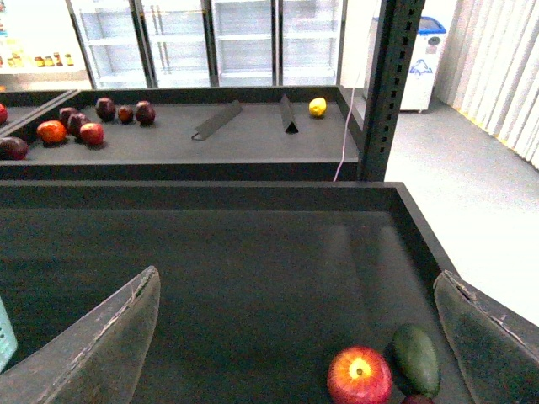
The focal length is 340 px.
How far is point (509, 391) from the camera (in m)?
0.073
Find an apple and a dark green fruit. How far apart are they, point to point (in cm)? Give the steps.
Apple: pixel (360, 374), depth ≈ 40.7 cm
Dark green fruit: pixel (415, 358), depth ≈ 44.3 cm
Difference in the image plane ≈ 8.3 cm
Depth difference = 44.3 − 40.7 = 3.6 cm
Straight-line distance = √(difference in the image plane² + depth difference²) = √(8.3² + 3.6²) = 9.0 cm
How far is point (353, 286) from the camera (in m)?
0.612
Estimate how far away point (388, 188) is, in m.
0.768
